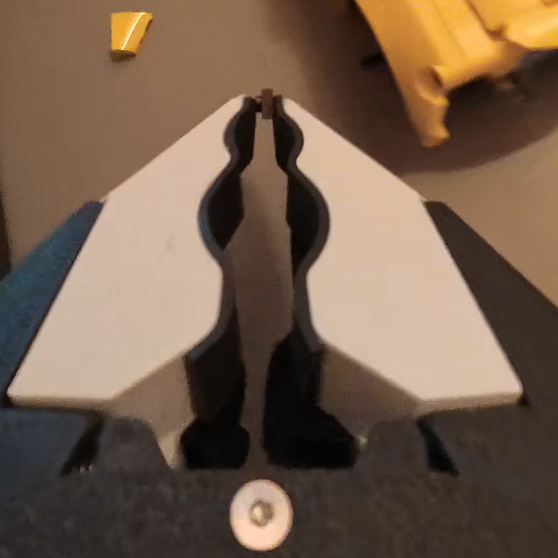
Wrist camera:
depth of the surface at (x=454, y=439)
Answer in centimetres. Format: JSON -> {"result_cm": 6.6}
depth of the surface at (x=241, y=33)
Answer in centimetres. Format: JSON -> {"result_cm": 18.4}
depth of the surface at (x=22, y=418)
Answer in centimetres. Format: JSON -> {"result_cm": 6.7}
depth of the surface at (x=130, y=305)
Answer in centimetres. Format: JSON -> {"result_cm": 7.9}
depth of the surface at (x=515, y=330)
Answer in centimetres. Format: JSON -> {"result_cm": 7.6}
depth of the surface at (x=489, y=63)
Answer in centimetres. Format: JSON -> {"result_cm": 12.7}
